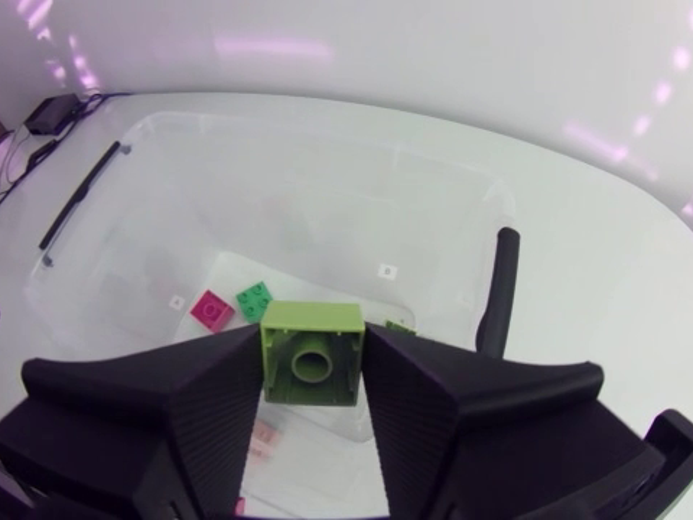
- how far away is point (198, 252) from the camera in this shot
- 33cm.
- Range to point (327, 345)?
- 10cm.
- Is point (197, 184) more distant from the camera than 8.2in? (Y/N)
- Y.
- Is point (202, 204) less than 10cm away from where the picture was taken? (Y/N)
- N.
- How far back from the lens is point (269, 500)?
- 23cm.
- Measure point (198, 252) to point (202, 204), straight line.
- 6cm.
